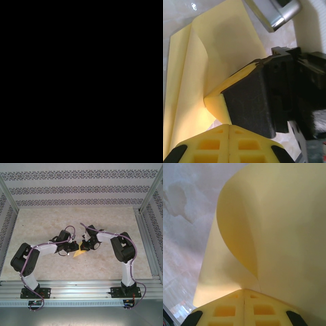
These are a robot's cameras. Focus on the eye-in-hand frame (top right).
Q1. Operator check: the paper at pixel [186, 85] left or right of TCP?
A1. left

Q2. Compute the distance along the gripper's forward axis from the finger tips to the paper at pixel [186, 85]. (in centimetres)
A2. 4.1 centimetres

